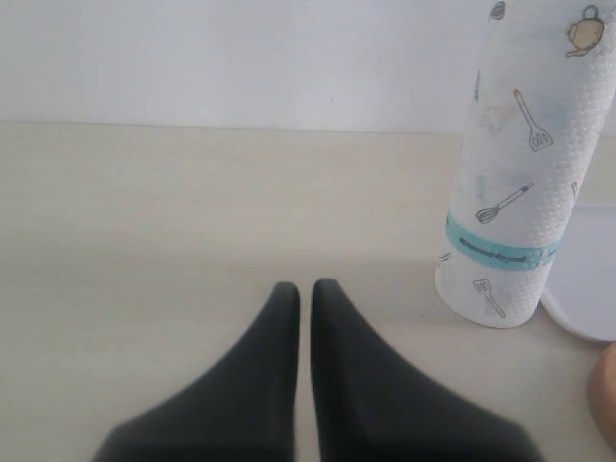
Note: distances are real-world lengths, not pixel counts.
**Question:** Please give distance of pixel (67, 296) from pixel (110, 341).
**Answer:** 6.6 centimetres

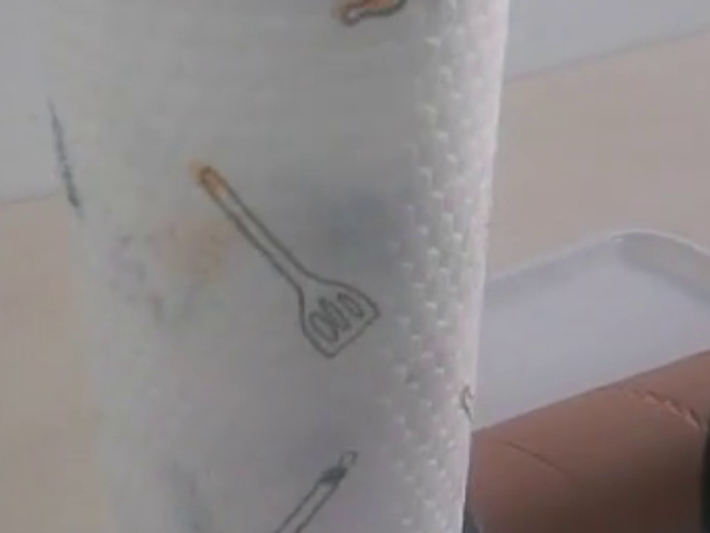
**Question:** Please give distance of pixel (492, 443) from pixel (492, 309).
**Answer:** 16.3 centimetres

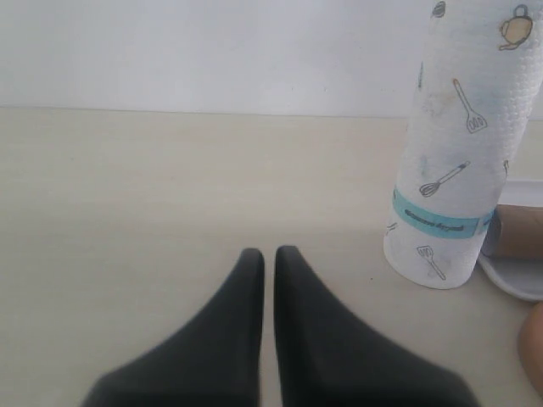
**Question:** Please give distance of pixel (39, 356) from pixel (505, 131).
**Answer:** 36.3 centimetres

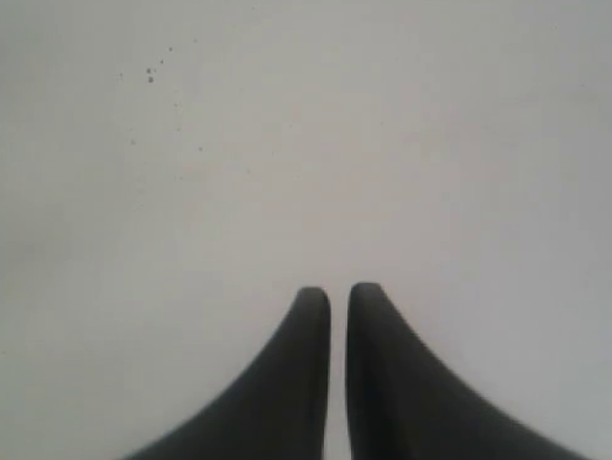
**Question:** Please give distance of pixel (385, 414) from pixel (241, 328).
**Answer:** 69.7 centimetres

